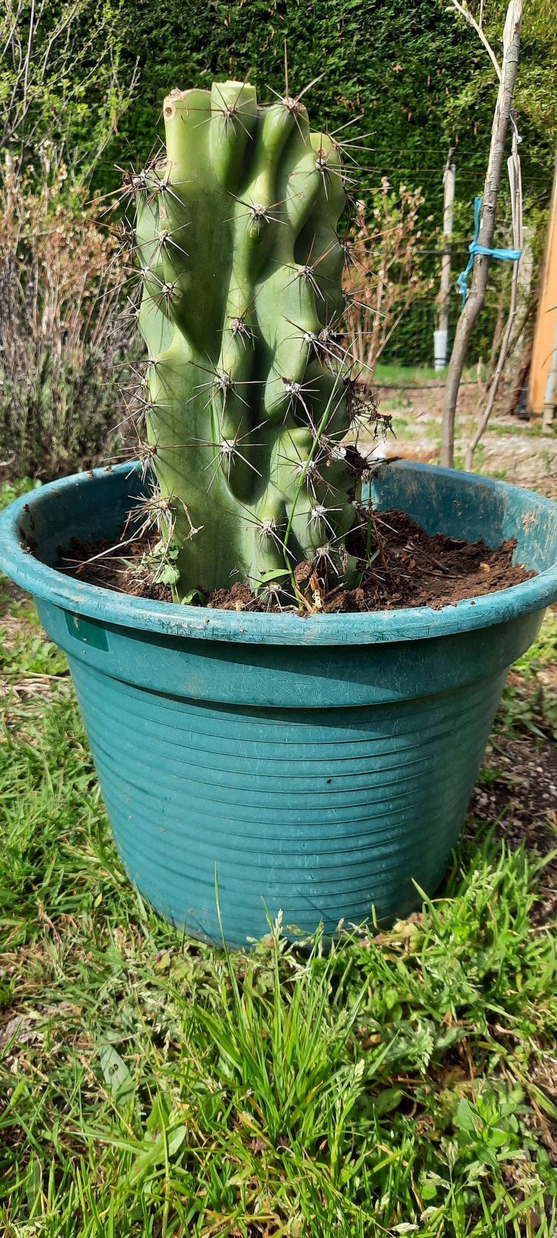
estimated width of the blue plastic tie: 0.11 meters.
the blue plastic tie major axis length: 0.24 meters.
